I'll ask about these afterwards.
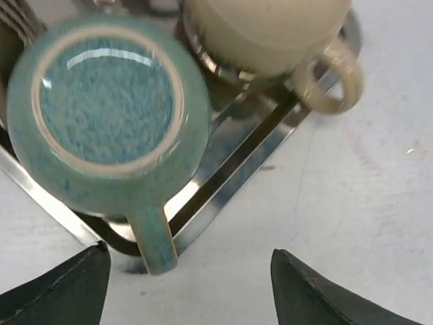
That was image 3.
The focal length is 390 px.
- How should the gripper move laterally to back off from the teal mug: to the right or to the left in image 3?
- right
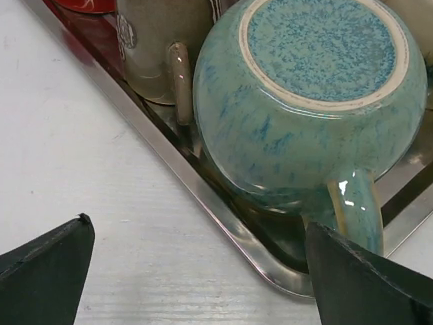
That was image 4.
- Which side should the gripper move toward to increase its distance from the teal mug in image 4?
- left
